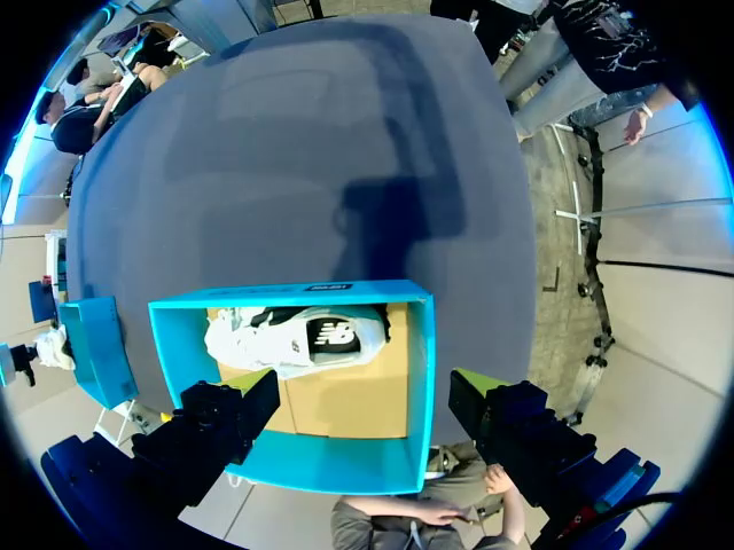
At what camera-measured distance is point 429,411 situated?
0.771 ft

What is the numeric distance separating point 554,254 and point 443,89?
1212mm

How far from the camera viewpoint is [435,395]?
37.9 cm

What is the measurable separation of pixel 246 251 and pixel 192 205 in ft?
0.549

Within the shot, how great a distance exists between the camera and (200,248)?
0.372 m

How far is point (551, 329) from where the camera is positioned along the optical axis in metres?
1.111

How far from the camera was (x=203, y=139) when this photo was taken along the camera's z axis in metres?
0.354

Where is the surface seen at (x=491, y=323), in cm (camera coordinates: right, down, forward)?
(21.0, 7.3, 36.2)

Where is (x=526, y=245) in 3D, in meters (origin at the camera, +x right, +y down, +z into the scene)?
(0.278, -0.059, 0.347)

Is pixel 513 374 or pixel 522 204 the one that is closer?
pixel 522 204

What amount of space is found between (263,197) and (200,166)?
0.595 feet

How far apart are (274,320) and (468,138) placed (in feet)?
1.366

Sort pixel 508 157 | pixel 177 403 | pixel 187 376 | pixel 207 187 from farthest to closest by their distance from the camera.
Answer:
pixel 207 187 > pixel 508 157 > pixel 187 376 > pixel 177 403

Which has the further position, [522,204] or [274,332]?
[522,204]

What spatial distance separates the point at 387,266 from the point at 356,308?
0.101 metres

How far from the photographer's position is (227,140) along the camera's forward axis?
0.353 meters

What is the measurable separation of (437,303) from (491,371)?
0.171m

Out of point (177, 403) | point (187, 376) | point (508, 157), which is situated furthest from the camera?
point (508, 157)

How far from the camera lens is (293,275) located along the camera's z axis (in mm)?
368

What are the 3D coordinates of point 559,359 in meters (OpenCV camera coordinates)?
(1.242, 0.506, 1.124)

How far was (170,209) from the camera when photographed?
0.369 m

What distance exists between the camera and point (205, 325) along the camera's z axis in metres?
0.373
